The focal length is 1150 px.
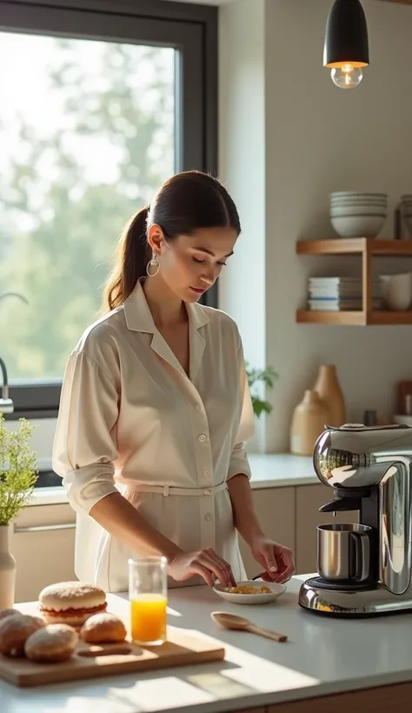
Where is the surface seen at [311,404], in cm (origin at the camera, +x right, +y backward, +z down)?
(36, -389, 16)

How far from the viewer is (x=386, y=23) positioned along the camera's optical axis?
4082 mm

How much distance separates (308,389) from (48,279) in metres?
0.98

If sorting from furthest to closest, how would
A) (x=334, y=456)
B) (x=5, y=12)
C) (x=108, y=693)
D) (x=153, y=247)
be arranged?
(x=5, y=12)
(x=153, y=247)
(x=334, y=456)
(x=108, y=693)

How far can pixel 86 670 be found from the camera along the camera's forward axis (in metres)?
1.64

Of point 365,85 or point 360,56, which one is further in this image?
point 365,85

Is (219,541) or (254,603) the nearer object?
(254,603)

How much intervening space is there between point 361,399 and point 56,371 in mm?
1100

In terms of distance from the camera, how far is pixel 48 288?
12.7ft

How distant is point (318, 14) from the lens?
3.93 m

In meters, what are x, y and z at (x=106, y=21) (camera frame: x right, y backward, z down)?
(-0.34, -3.88, -1.13)

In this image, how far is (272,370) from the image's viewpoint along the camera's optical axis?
13.0ft

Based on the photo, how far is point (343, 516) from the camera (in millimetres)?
3549

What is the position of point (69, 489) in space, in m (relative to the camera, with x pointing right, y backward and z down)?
(-0.27, -2.22, 0.26)

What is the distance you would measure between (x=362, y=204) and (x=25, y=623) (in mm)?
2408

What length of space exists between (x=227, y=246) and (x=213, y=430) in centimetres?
38

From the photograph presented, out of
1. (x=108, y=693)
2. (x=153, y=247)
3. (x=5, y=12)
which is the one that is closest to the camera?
(x=108, y=693)

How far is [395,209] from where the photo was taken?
162 inches

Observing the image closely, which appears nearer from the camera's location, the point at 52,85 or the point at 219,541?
the point at 219,541

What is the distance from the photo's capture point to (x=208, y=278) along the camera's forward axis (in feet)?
7.53

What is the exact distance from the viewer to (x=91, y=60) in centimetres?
391

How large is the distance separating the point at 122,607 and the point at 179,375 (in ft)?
1.76

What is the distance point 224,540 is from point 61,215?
1766 mm
